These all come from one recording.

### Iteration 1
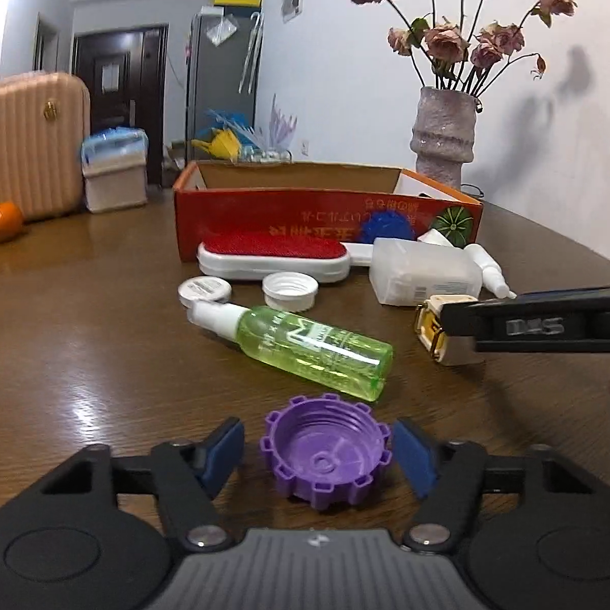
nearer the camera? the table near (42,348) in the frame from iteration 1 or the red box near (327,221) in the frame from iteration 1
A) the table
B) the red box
A) the table

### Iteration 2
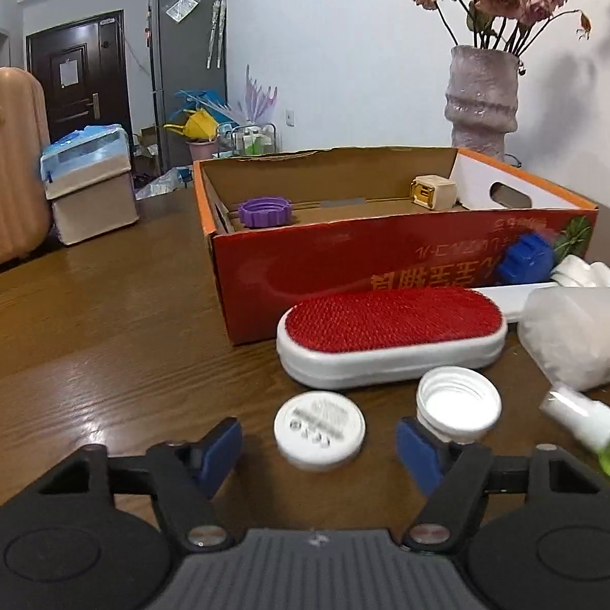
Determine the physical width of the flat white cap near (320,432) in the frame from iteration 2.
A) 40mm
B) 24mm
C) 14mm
A) 40mm
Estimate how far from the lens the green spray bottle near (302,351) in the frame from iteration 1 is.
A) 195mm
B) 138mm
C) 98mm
A) 195mm
